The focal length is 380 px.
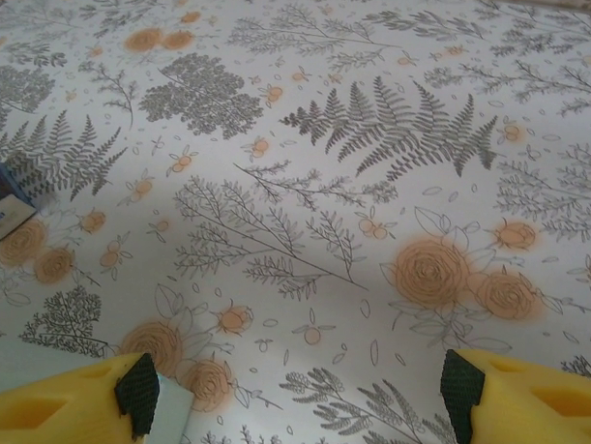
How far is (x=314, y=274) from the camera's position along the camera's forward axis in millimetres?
231

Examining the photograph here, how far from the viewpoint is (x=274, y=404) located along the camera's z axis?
7.77 inches

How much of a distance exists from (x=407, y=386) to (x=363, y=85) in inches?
8.93

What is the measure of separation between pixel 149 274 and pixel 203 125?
0.133 meters

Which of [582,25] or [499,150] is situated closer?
[499,150]

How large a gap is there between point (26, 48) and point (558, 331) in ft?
1.827

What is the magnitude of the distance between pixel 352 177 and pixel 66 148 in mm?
250

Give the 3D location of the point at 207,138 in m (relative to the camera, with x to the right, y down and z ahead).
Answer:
(-0.071, -0.067, 0.304)

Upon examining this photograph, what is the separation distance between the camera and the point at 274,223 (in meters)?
0.254

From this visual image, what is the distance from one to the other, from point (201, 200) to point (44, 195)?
138 mm

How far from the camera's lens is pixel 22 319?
0.811 feet

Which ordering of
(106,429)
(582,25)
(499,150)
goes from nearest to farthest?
(106,429)
(499,150)
(582,25)

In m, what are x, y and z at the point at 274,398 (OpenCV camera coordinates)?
(-0.011, 0.093, 0.199)

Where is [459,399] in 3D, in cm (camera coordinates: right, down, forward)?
(3.8, 4.1, 8.6)

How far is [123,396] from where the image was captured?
0.076 m

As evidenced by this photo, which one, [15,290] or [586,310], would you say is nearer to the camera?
[586,310]

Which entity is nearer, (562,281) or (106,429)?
(106,429)

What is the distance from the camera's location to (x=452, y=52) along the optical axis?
0.311m

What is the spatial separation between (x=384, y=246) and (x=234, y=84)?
0.200 meters

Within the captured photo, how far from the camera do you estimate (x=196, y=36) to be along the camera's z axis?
1.250 feet

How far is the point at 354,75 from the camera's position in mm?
314

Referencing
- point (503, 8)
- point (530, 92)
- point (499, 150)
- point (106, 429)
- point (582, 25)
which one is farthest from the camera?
point (503, 8)

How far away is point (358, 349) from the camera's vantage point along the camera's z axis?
205mm
